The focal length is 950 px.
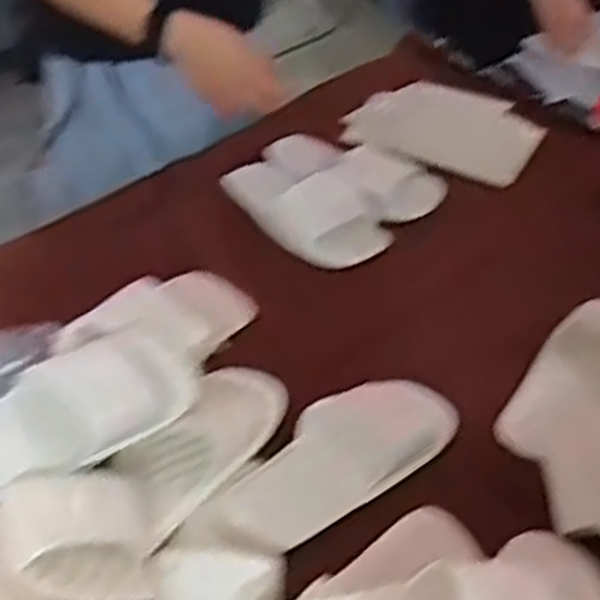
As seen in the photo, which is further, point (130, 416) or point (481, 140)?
point (481, 140)

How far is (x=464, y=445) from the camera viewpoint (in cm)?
83.7

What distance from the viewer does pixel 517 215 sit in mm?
1169

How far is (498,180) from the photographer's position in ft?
3.905

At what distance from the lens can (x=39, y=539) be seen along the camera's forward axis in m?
0.698

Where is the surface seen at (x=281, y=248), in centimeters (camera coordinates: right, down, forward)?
(-2.0, -5.6, 105.1)

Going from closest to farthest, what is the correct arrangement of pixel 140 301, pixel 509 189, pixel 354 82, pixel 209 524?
pixel 209 524, pixel 140 301, pixel 509 189, pixel 354 82

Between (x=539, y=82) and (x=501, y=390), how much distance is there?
84.3cm

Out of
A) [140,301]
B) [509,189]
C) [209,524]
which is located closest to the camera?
[209,524]

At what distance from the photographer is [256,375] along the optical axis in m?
0.858

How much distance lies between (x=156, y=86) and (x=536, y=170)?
1.638 ft

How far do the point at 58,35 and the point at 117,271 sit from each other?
1.179 ft

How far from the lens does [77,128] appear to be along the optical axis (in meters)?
1.212

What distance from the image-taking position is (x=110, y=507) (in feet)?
2.357

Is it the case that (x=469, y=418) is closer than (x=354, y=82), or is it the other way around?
(x=469, y=418)

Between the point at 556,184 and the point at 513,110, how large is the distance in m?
0.143

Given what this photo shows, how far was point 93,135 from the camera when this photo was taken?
119.8 centimetres

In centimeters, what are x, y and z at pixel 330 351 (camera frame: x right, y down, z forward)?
(2.8, 4.6, 84.5)

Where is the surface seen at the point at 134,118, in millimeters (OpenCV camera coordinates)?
(-200, -220, 1174)

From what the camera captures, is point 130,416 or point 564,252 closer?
point 130,416

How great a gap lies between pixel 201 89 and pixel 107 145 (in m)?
0.197

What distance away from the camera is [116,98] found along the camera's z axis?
45.87 inches

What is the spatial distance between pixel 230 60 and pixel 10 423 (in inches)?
19.26
